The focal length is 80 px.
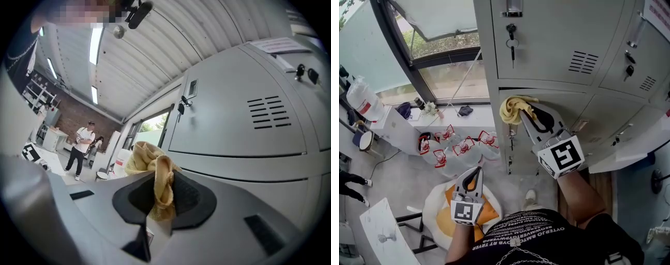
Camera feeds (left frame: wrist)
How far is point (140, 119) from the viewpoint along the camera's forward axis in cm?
313.0

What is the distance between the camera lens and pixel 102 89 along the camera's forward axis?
226.0 centimetres

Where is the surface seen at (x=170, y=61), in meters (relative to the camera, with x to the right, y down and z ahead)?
(0.077, -1.287, 1.165)

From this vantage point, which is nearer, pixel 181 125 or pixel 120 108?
pixel 181 125

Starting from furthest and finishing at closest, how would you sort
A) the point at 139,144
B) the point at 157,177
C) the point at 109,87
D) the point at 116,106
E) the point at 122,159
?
the point at 116,106 > the point at 109,87 > the point at 122,159 > the point at 139,144 > the point at 157,177

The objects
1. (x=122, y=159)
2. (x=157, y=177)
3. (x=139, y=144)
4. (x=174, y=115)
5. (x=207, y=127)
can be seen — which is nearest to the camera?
(x=157, y=177)

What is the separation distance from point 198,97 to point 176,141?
141 mm

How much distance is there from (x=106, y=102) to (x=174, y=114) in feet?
13.683

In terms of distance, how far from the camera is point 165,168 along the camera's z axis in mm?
96

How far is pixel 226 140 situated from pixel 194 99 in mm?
153

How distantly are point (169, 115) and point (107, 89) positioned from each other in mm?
2548

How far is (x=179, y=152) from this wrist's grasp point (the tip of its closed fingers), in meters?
0.074

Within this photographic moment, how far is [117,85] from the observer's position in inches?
77.66

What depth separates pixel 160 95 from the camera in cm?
174.6

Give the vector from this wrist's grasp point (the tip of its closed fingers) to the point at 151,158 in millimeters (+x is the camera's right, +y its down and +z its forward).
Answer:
(-17, -11, 11)

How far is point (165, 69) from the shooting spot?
1336mm

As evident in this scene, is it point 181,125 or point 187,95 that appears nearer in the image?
point 181,125

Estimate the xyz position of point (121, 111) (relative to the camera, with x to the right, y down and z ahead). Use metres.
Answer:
(-2.266, -0.987, 3.552)

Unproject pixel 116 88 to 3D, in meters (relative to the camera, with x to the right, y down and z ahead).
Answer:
(-1.628, -1.390, 2.120)

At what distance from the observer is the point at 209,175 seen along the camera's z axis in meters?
0.102

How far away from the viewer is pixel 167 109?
1.954 metres

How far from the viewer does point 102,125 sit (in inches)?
141.36

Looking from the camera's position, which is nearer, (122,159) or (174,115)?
(174,115)

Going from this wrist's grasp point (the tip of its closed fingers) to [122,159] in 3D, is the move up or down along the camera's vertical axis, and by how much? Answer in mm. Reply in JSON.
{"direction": "down", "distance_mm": 436}

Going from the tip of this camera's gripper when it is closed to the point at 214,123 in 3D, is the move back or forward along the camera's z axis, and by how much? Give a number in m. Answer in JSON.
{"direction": "forward", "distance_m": 0.031}

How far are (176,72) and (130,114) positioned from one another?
107.94 inches

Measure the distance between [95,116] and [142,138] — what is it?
347.0cm
